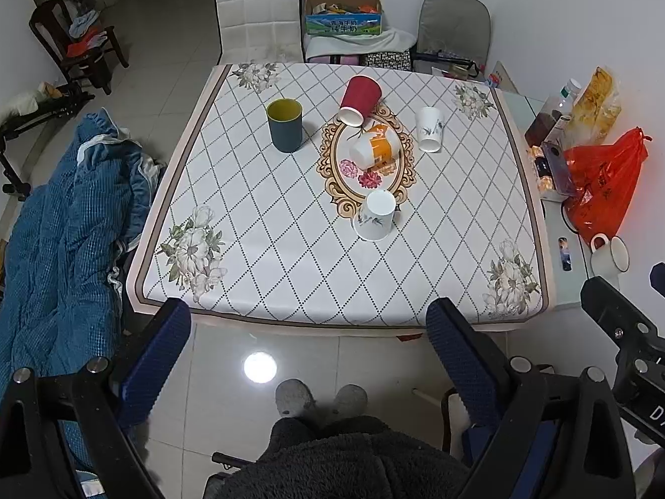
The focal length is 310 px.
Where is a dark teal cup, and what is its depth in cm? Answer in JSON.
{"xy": [285, 124], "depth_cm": 58.6}
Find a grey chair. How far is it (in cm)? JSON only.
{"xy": [453, 24], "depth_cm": 118.6}
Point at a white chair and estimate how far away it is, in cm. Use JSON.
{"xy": [258, 16], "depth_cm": 122.6}
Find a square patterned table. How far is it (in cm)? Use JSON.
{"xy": [255, 253], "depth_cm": 56.0}
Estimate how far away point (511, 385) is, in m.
0.06
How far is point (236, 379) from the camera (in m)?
1.08
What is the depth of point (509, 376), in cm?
6.3
